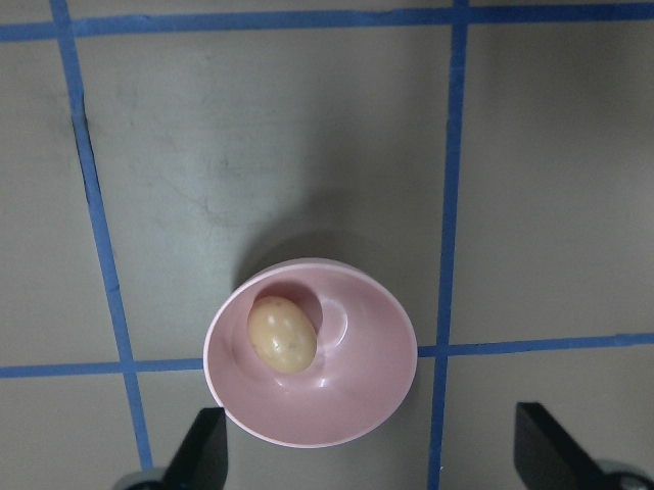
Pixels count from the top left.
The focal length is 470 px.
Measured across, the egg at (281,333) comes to 55 mm.
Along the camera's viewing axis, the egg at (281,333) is 319 mm out.
